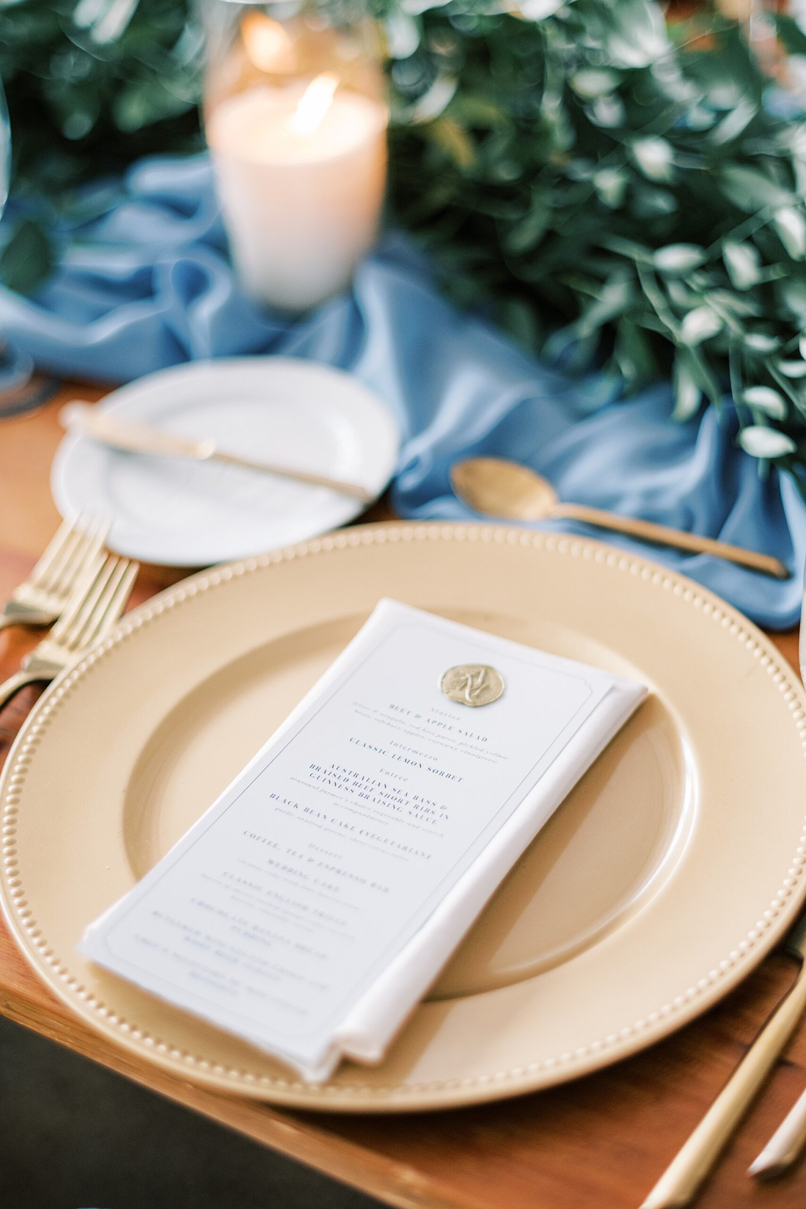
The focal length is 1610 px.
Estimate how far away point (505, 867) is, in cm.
59.0
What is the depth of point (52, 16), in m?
1.002
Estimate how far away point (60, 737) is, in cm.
64.8
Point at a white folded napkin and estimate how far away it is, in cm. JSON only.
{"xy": [365, 823], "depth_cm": 60.3}
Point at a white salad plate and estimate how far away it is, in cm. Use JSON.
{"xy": [225, 492], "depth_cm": 79.2}
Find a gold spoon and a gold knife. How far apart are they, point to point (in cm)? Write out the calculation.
Gold spoon: pixel (543, 503), depth ≈ 77.9 cm
Gold knife: pixel (185, 446), depth ≈ 80.0 cm
Gap in the image plane ≈ 17.8 cm
Depth gap = 80.0 - 77.9 = 2.1 cm
Straight-line distance = sqrt(gap in the image plane^2 + depth gap^2) = sqrt(17.8^2 + 2.1^2) = 17.9 cm
